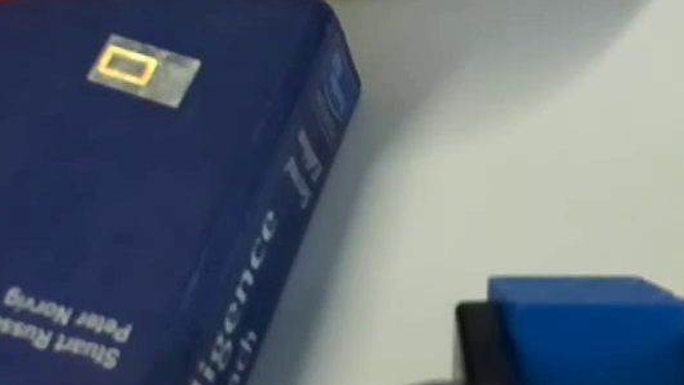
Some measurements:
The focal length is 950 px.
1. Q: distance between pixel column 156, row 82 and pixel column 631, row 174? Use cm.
The vector from pixel column 156, row 82 to pixel column 631, row 174 has a length of 12.5 centimetres.
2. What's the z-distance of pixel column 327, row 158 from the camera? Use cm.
The depth of pixel column 327, row 158 is 26.0 centimetres.
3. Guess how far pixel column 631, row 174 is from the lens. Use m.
The estimated depth of pixel column 631, row 174 from the camera is 0.252 metres.
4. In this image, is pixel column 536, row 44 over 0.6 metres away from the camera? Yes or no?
No
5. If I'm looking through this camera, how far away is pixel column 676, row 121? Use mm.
The range from the camera to pixel column 676, row 121 is 257 millimetres.
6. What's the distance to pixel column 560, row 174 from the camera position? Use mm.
The range from the camera to pixel column 560, row 174 is 256 millimetres.
